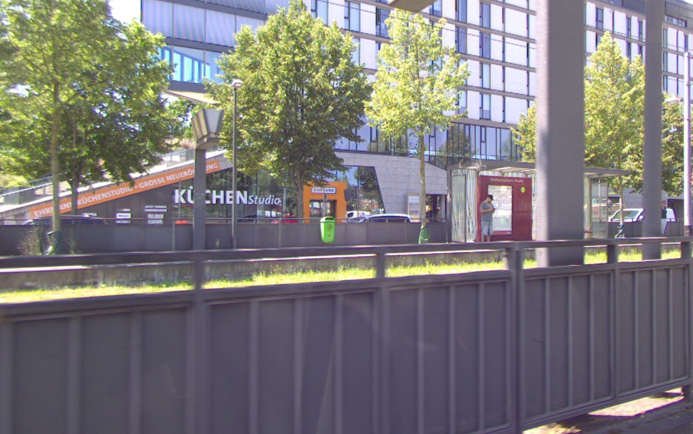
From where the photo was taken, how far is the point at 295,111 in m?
24.2

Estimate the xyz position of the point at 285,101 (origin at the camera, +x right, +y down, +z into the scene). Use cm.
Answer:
(-276, -505, 2327)

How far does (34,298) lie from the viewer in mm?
8219

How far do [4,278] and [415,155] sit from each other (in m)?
38.3

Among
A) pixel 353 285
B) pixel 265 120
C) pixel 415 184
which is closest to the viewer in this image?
pixel 353 285

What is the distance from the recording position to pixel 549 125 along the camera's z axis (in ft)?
109

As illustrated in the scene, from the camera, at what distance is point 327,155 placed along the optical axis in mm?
26938

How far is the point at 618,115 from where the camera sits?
2812 millimetres

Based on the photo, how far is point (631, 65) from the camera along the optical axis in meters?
2.95

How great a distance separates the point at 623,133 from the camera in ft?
9.33

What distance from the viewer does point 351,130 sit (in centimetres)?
2828

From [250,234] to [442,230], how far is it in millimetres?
6678

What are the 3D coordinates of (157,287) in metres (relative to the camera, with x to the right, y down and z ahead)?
(-3.32, 1.18, 9.29)

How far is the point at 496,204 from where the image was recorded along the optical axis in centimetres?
1700

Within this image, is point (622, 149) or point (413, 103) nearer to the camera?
point (622, 149)

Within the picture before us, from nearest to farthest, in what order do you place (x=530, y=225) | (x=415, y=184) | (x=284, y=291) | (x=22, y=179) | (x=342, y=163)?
(x=284, y=291), (x=530, y=225), (x=342, y=163), (x=22, y=179), (x=415, y=184)

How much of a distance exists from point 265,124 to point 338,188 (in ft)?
56.9

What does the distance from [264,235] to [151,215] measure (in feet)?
9.83

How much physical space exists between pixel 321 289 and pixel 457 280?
2.74 m

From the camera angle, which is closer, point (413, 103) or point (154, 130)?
point (413, 103)

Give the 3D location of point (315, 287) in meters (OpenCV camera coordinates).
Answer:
(-0.53, 1.20, 9.16)

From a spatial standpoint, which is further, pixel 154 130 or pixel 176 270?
pixel 154 130

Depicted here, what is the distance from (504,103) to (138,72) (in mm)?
43815
